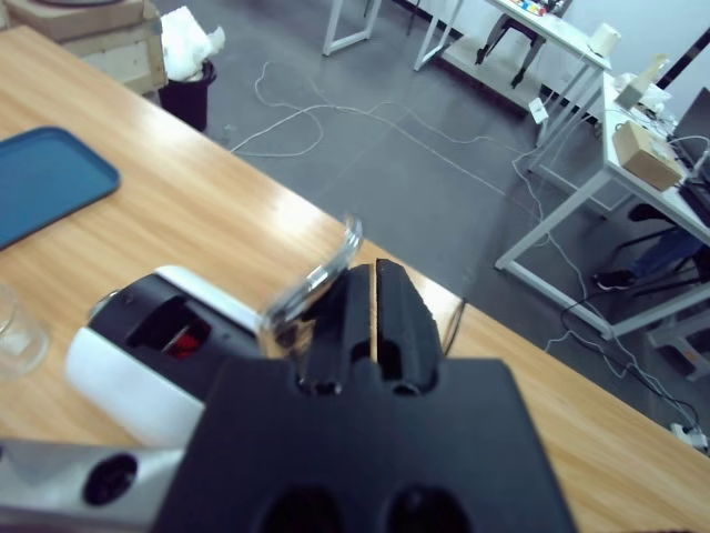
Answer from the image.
How far does pixel column 296, row 114 lie from the point of view of this shot? Reply in plain English. The camera depth at pixel column 296, row 114 is 1.95m.
depth of pixel column 286, row 116
Reply in plain English. The z-distance from the camera to pixel column 286, row 116 is 1.91m.
Pixel column 618, row 374 vs pixel column 267, row 56: is the first one farther from the camera? no
